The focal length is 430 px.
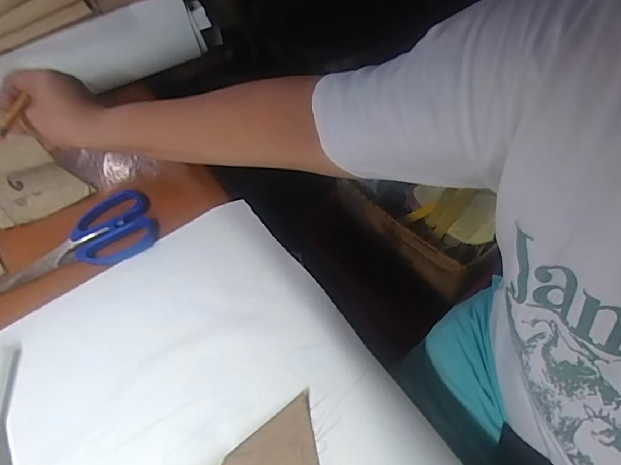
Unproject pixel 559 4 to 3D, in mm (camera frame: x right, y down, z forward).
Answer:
(125, -115, 189)

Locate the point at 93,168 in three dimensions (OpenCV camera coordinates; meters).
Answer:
(-0.257, -0.081, 0.572)

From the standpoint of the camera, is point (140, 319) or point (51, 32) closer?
point (140, 319)

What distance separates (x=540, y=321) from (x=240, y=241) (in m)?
0.301

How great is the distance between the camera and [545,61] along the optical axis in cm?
19.4

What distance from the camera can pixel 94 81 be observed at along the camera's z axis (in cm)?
57.2

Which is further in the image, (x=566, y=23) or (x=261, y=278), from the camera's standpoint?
(x=261, y=278)

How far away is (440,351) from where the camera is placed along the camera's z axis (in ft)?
1.571

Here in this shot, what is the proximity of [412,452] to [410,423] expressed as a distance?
0.86 inches

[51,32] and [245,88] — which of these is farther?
[51,32]

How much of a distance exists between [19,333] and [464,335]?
444 millimetres

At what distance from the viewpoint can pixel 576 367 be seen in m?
0.250

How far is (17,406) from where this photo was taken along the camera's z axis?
41.5 centimetres

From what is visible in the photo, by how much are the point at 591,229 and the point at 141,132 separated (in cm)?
38.0

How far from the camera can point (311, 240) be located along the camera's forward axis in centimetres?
78.5

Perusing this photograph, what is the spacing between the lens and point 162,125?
16.27 inches

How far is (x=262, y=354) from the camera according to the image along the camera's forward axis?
40.1 cm

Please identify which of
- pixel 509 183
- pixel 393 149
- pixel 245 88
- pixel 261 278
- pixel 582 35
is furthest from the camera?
pixel 261 278

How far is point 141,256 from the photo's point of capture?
0.472 metres

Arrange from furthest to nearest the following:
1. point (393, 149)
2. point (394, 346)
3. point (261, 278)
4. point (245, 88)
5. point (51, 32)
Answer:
1. point (394, 346)
2. point (51, 32)
3. point (261, 278)
4. point (245, 88)
5. point (393, 149)

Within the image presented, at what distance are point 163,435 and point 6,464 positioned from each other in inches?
4.57

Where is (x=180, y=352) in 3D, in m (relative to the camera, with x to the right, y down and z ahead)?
(-0.112, 0.107, 0.419)

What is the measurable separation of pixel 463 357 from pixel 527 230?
0.842ft
